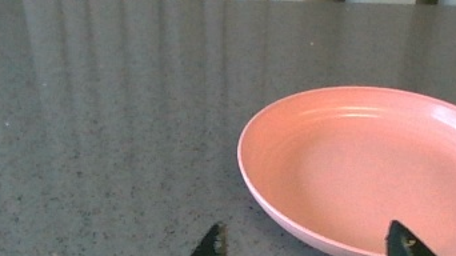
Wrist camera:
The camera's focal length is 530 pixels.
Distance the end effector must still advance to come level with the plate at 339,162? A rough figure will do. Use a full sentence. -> The gripper's remaining advance to be level with the plate at 339,162 is 24 cm.
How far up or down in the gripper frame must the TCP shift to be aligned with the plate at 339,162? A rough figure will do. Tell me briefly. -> It's 15 cm down in the gripper's frame.
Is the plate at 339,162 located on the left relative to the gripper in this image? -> no
